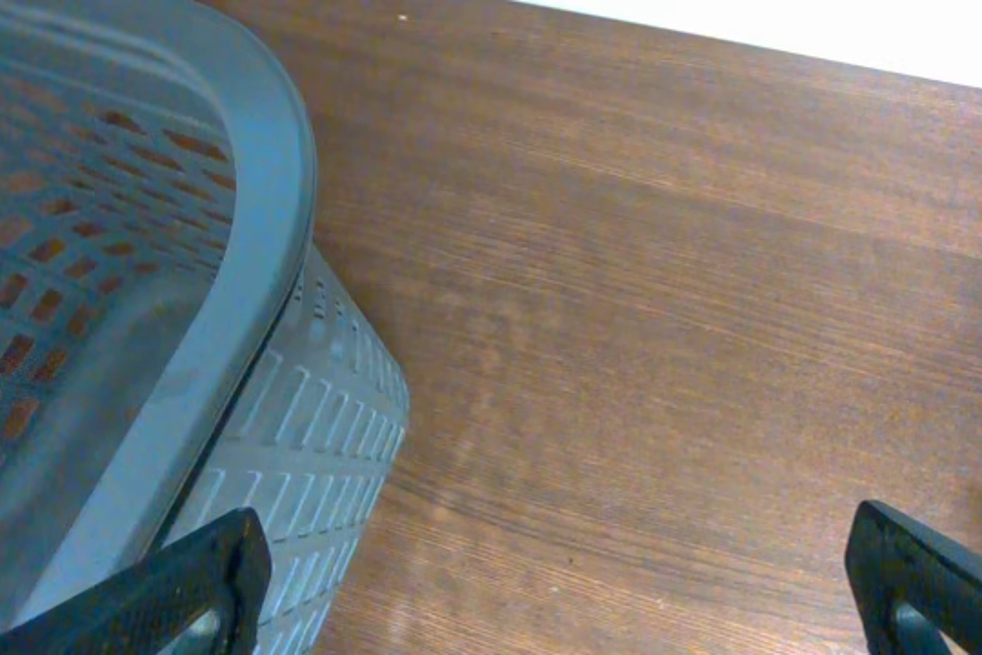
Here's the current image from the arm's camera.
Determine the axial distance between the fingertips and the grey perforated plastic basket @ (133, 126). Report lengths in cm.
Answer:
Around 14.9 centimetres.
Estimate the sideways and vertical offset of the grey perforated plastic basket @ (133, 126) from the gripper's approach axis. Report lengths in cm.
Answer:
Left by 15.3 centimetres; up by 4.5 centimetres.
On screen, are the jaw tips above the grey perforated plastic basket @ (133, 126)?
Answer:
No.
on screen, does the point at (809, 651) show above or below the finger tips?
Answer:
Below.
